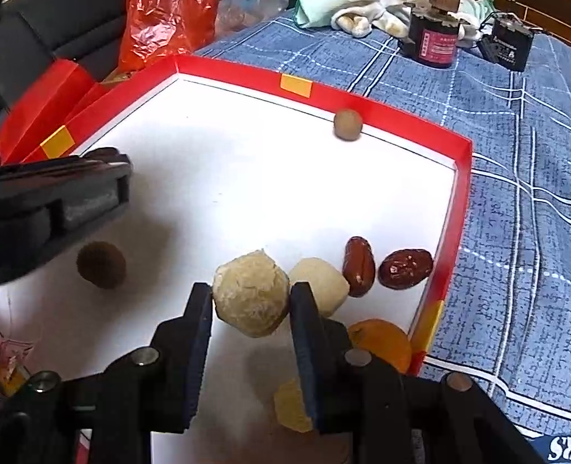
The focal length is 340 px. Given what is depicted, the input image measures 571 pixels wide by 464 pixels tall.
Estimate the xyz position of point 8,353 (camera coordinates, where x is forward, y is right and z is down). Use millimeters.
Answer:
(110, -124, 60)

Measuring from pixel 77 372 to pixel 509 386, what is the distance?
210 mm

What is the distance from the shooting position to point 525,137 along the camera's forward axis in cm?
23.2

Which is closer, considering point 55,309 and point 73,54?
point 55,309

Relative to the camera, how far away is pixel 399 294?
0.528 feet

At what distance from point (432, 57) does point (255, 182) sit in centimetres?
25.2

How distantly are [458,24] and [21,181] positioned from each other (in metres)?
0.387

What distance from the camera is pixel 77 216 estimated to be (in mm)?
82

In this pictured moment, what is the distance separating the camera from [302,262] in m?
0.156

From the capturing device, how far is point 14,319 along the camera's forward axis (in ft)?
0.477

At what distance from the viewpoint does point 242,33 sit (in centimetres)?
34.7

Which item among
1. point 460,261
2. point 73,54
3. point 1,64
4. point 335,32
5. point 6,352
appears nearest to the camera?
point 6,352

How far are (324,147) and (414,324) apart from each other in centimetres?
13.0

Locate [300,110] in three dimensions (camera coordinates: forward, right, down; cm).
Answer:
(24.8, 1.2, -9.1)

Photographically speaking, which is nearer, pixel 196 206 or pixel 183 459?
pixel 183 459

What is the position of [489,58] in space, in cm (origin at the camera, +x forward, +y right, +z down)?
(31.4, 24.9, -19.6)

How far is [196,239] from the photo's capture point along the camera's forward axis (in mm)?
181

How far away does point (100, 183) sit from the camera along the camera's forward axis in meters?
0.093

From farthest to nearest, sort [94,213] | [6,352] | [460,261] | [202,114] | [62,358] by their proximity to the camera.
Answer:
[202,114] > [460,261] > [62,358] > [6,352] > [94,213]

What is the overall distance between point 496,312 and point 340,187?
116 mm

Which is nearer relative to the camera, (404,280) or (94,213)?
(94,213)

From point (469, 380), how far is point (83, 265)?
163 millimetres

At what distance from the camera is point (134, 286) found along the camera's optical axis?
0.534ft
